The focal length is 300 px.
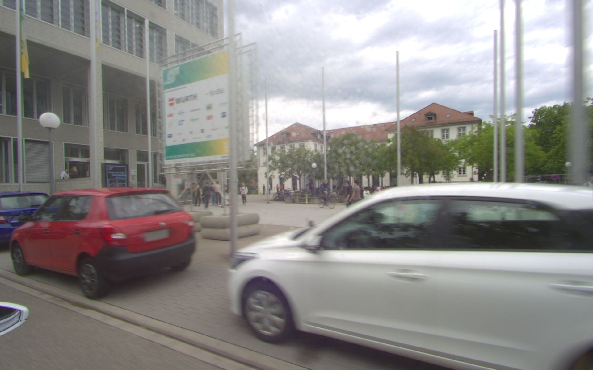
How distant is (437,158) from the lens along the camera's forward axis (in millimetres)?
22559

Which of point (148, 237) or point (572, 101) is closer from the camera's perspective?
point (572, 101)

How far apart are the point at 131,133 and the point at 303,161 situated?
15115mm

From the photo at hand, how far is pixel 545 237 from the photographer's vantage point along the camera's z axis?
2.96 meters

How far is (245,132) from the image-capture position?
9.02m

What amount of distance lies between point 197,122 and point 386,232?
7.23 metres

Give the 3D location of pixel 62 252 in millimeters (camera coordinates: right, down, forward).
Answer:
(-3528, 895, 4565)

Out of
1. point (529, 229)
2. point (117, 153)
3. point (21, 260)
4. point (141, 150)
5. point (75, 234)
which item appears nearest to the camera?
point (529, 229)

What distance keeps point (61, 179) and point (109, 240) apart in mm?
22069

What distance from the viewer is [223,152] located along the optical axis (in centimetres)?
870

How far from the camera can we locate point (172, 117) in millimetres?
9698

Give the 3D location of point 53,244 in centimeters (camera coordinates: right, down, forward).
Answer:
(-377, 80, 471)

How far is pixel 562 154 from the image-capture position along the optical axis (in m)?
39.9

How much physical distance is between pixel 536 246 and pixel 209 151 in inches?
312

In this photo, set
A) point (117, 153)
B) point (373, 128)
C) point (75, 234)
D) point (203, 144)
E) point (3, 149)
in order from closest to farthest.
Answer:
1. point (75, 234)
2. point (203, 144)
3. point (3, 149)
4. point (117, 153)
5. point (373, 128)

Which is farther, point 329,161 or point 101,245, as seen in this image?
point 329,161

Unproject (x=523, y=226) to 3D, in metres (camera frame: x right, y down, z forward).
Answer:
(2.29, 0.35, 3.06)

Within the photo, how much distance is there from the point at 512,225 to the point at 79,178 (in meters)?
23.6

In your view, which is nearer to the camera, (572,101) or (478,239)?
(478,239)

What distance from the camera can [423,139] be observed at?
24116mm

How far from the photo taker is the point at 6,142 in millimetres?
19690

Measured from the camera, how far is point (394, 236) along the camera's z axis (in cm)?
366

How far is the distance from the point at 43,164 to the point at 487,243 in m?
26.7
